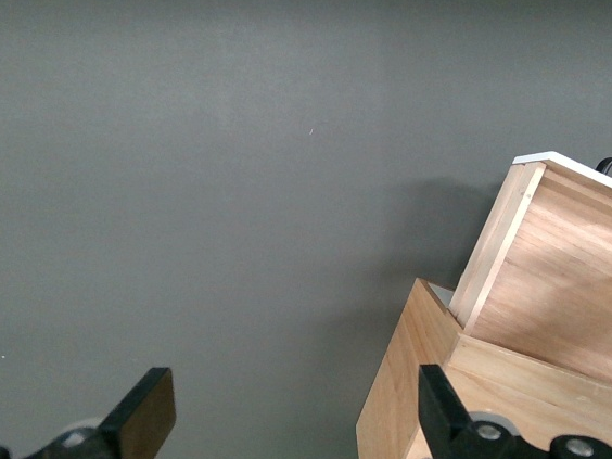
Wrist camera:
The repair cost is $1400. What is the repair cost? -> $1400
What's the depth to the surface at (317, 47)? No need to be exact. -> ~558mm.
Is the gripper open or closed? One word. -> Open
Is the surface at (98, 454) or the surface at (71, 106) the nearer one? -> The surface at (98, 454).
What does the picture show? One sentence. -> A robot gripper's two black fingers are in view over a plain grey surface, with a light wooden box-like object on the right.
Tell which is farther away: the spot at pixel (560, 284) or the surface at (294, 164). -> The surface at (294, 164).
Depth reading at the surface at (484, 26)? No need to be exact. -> ~540mm.
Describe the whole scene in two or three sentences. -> A plain grey surface fills most of the view, with a pale wooden structure made of flat panels at the right, casting a soft shadow. It has a white edge on top, and a bit of something black shows at the right edge of the photo. Two dark gripper fingers reach in from the bottom, one on the left and one in front of the wood.
